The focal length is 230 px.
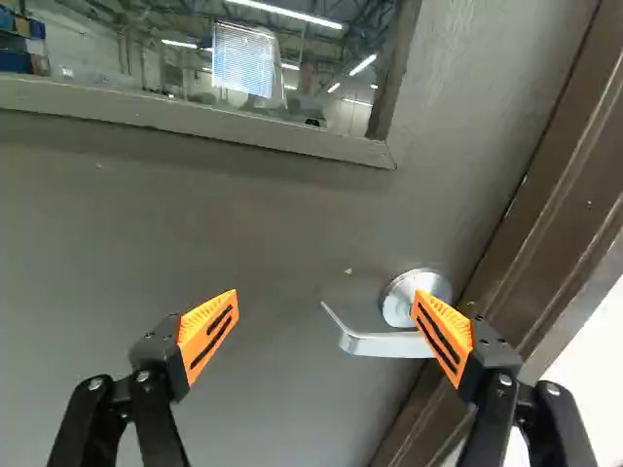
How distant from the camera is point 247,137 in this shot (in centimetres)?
17.6

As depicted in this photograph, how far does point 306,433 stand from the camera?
1.184 feet

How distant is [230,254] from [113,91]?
0.473 feet

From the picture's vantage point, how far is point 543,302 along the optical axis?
0.21 metres

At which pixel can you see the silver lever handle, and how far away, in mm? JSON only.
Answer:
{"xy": [384, 342], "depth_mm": 211}

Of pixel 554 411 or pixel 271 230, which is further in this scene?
pixel 271 230

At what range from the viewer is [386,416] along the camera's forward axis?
37.6 centimetres

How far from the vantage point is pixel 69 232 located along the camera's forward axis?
19.5 cm

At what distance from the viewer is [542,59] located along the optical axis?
7.14 inches

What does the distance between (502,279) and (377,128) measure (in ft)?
0.66

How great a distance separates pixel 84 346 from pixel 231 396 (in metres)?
0.17

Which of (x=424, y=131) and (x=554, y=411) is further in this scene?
(x=424, y=131)

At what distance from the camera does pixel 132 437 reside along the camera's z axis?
12.24 inches

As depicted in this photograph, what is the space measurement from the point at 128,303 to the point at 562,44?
449 mm

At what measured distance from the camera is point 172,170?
0.615ft

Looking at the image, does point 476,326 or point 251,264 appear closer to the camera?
point 476,326

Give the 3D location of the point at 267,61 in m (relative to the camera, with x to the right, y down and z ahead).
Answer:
(-0.038, -0.134, 0.168)

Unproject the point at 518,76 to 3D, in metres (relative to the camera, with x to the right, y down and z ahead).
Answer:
(0.165, -0.139, 0.186)
